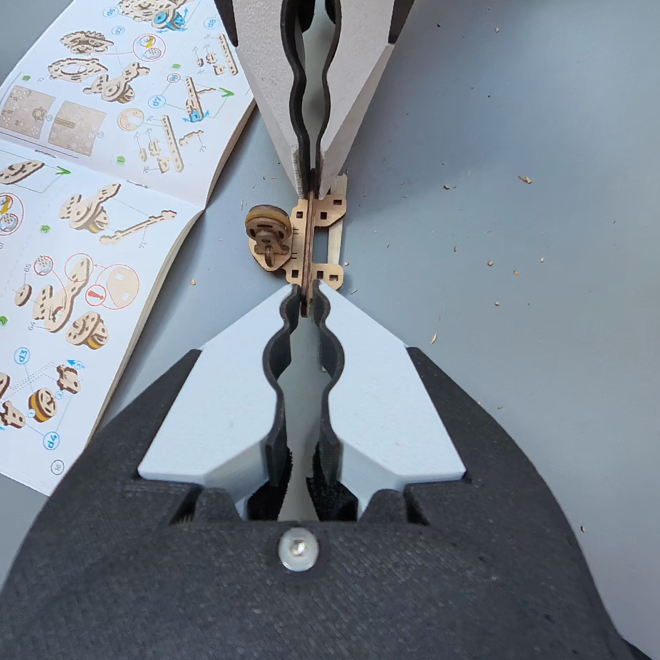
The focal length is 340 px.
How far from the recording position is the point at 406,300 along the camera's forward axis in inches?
6.65

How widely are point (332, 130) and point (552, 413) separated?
6.27 inches

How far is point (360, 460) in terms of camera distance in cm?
6.9

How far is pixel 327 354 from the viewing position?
108 mm

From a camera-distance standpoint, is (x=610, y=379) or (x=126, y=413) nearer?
(x=126, y=413)

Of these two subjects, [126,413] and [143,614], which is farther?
[126,413]

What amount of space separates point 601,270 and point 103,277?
0.803 ft

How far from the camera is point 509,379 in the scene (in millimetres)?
163

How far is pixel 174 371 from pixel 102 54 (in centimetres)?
22.5

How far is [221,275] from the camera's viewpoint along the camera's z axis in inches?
6.62

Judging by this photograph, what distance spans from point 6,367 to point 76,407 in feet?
0.136

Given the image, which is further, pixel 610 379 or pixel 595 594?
pixel 610 379

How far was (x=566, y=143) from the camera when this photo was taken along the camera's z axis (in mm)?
188

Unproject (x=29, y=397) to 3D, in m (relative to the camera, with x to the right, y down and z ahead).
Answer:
(-0.141, 0.031, 0.150)

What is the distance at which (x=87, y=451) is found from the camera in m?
0.067

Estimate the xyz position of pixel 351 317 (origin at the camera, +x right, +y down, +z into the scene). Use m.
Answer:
(0.006, -0.004, 0.109)

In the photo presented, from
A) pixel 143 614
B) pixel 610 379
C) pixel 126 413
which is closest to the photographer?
pixel 143 614

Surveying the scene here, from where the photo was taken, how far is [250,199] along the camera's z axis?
0.177m

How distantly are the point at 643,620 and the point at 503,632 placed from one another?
6.37 inches

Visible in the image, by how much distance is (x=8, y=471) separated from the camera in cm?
14.6

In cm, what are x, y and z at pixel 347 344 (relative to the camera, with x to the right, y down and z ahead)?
(0.4, 0.4, 9.8)

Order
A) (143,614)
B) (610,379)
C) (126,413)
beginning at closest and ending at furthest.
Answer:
1. (143,614)
2. (126,413)
3. (610,379)

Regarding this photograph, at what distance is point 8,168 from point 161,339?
0.129 metres
